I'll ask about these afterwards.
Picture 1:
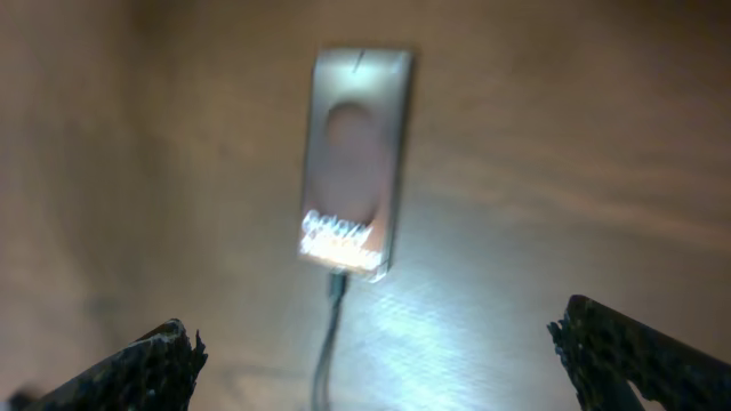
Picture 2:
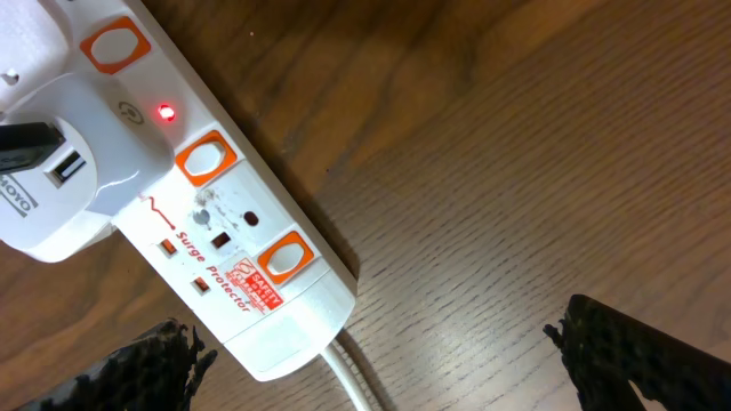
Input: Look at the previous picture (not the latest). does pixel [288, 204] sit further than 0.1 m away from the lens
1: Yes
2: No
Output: 1
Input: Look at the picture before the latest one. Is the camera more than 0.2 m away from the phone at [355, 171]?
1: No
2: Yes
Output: 2
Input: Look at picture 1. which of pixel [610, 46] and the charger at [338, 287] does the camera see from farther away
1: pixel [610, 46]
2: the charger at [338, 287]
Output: 2
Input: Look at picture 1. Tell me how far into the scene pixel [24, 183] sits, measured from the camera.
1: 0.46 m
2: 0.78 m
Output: 1
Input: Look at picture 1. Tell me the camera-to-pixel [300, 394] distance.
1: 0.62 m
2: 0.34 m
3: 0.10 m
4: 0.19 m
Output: 2
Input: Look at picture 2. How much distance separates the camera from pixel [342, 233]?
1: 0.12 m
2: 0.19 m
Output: 2
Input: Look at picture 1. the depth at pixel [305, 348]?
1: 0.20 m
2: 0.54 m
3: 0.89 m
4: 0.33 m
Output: 4
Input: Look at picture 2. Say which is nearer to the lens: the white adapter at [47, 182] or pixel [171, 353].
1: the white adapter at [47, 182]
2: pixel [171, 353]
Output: 2
